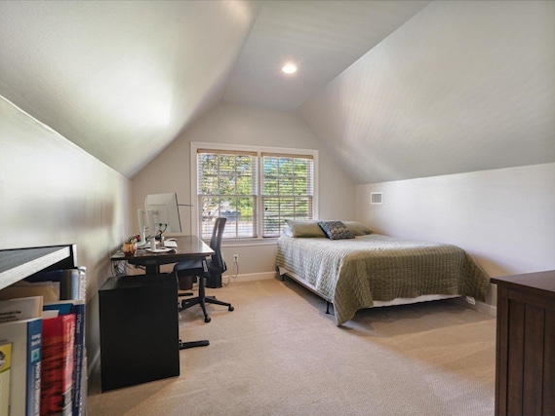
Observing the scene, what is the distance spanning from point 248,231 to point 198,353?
2.31 metres

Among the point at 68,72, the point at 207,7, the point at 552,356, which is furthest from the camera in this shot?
the point at 207,7

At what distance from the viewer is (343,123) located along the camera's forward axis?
3920 mm

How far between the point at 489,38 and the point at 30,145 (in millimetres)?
2753

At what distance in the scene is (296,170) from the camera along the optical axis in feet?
15.3

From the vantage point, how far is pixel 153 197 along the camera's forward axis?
8.59 ft

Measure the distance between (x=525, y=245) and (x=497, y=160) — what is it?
84cm

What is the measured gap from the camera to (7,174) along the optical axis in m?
0.89

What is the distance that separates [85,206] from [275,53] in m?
2.16

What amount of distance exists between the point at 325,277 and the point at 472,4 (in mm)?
2446

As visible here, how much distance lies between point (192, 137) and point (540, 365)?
402cm

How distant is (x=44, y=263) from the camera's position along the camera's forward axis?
547 millimetres

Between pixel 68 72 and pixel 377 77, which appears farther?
pixel 377 77

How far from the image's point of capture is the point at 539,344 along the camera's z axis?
1199mm

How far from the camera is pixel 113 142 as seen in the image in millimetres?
1924

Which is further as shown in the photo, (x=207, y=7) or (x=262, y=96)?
(x=262, y=96)

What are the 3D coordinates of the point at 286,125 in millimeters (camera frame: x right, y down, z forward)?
(138, -1332, 4550)

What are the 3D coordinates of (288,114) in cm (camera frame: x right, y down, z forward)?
(17, -151, 458)

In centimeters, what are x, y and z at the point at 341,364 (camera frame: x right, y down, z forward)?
(46, 113, 205)

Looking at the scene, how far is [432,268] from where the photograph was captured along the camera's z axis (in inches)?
117

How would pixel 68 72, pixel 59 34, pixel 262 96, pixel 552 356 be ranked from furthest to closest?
1. pixel 262 96
2. pixel 552 356
3. pixel 68 72
4. pixel 59 34

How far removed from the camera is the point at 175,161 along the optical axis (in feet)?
13.0

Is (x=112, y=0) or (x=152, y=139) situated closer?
(x=112, y=0)
